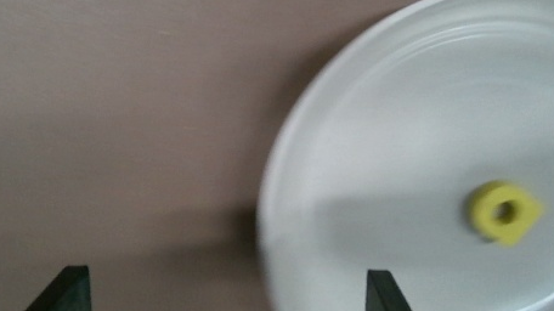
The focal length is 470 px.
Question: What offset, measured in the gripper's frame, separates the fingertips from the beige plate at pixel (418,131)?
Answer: right by 0.079 meters, then up by 0.045 meters, then forward by 0.045 meters

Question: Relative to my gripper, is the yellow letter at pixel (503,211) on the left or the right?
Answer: right

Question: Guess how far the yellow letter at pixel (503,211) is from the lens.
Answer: 0.210 meters

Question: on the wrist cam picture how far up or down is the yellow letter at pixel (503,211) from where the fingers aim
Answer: up by 0.008 meters

